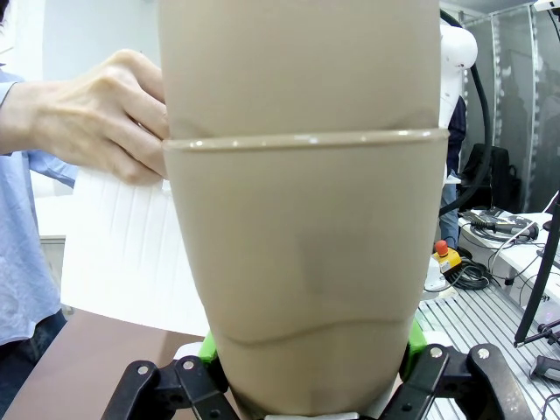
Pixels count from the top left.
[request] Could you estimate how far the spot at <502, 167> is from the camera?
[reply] 218.2 cm
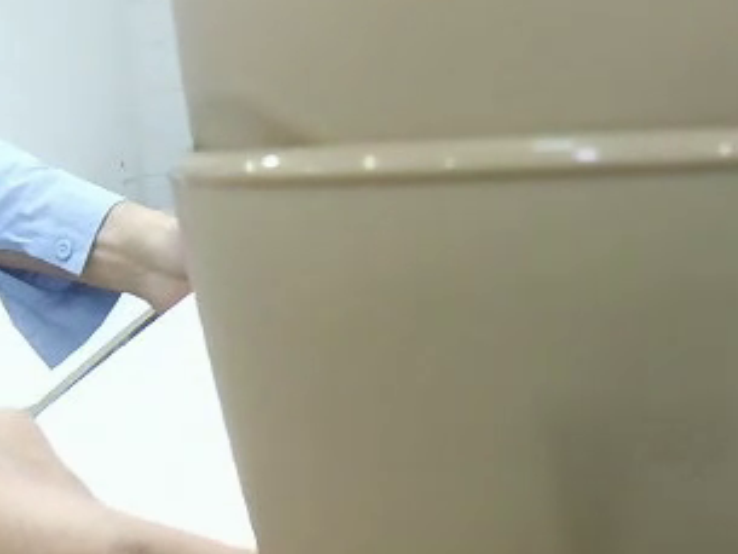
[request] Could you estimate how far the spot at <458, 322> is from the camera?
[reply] 6.6 cm
